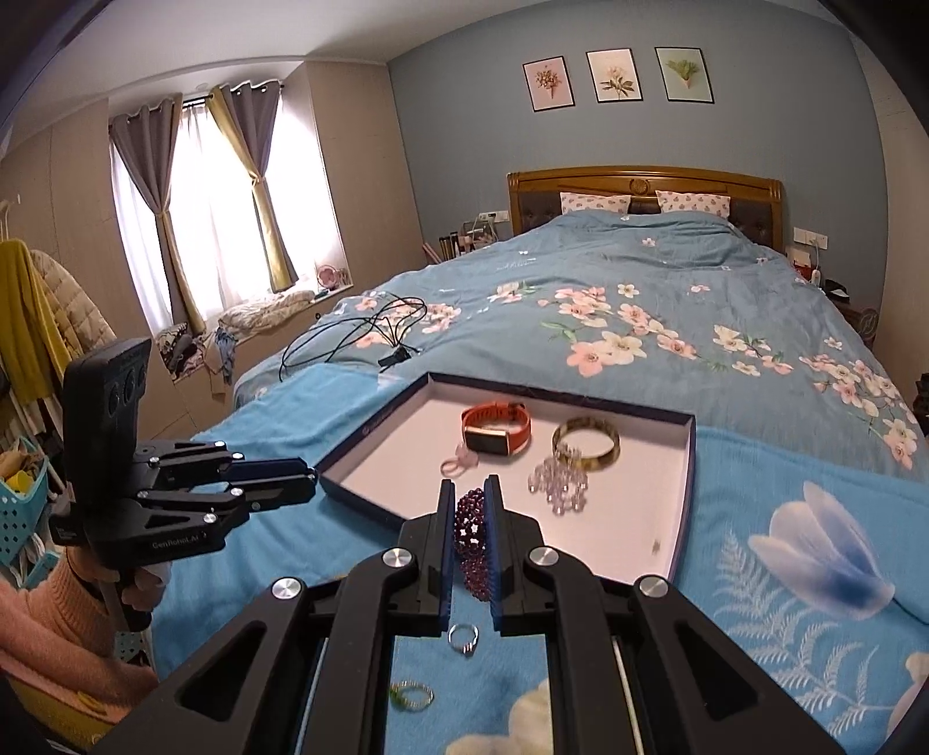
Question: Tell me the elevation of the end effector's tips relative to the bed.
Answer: 12.0 cm

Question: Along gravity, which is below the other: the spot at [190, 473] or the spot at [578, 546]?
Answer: the spot at [578, 546]

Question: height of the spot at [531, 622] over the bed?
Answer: 14.3 cm

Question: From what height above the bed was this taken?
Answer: 22.1 cm

